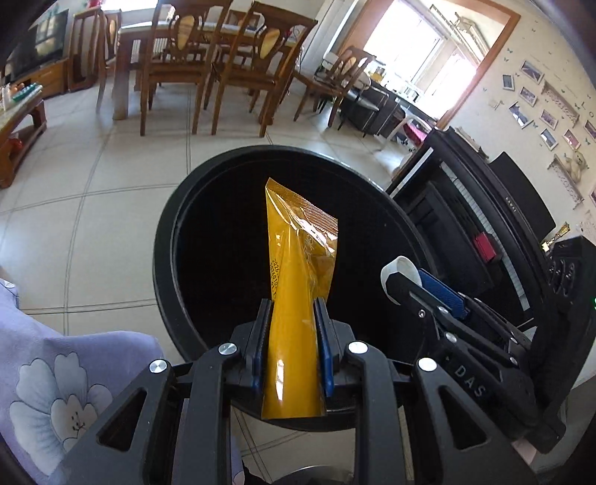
Prompt: how far is point (327,125) from point (137,200) in real life
Report lengths in centimetres. Round it. Digits only.
Response: 208

Prompt: Compute the depth of the black piano at (484,224) in camera coordinates. Report lengths in centimetres. Round it. Digits only.
Response: 104

Prompt: What's nearer the camera in this picture, the yellow snack pouch at (298,284) or the cap at (401,268)?
Response: yellow snack pouch

Prompt: Determine whether point (323,125) is located at a distance greater than 100 cm from the camera. Return a boolean.
Response: true

Prompt: Can you tell me whether point (383,244) or the round black trash bin at (167,231) is closer to the camera?
Response: round black trash bin at (167,231)

